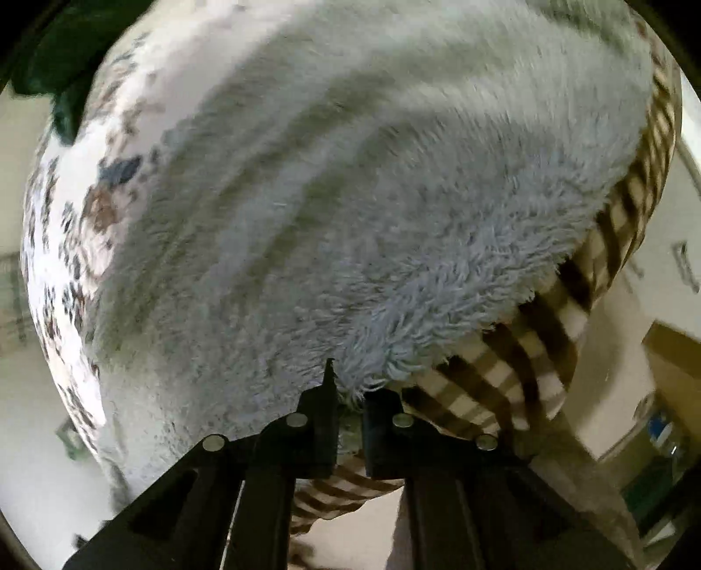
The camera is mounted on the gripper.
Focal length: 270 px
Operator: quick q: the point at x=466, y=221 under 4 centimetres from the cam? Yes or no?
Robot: no
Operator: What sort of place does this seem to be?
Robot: Indoors, likely a room in a home
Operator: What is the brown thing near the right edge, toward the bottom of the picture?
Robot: It looks like an open cardboard box with some items in it.
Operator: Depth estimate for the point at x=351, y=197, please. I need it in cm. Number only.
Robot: 11.3
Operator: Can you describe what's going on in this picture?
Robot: A black two-fingered gripper is at the edge of a fluffy grey blanket or throw, which is spread over a piece of padded furniture or bedding. Brown and cream checked fabric shows beneath it on one side, and white fabric with a dark floral-like pattern shows on the other. A pale floor and an open cardboard box are visible off to the right.
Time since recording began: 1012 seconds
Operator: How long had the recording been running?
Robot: 1012 seconds
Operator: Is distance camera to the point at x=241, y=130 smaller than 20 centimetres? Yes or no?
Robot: yes
